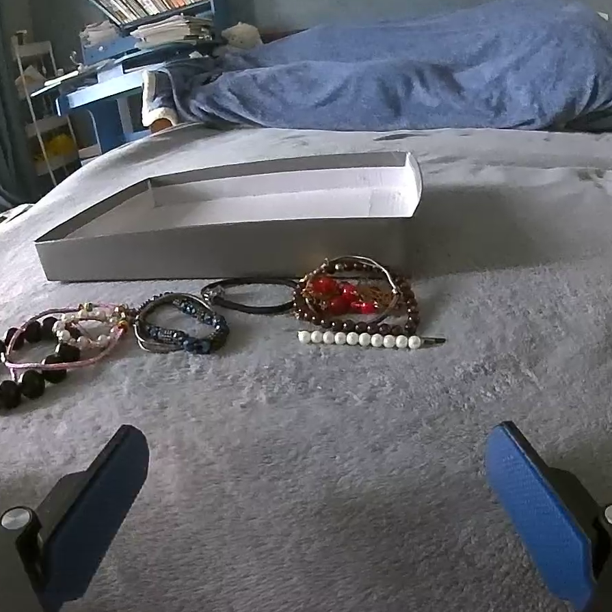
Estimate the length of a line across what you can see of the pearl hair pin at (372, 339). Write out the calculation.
Real size: about 6.6 cm
Edges: (297, 336), (442, 343)
Size in pixels = sqrt((442 - 297)^2 + (343 - 336)^2) = 145 px
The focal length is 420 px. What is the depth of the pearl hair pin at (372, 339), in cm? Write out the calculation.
Depth = focal length * real size / size in pixels = 420 * 6.6 / 145 = 19.1 cm
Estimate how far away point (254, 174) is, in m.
0.414
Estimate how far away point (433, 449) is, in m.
0.129
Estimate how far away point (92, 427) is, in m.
0.153
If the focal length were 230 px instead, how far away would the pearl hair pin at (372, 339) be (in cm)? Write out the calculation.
Depth = focal length * real size / size in pixels = 230 * 6.6 / 145 = 10.5 cm
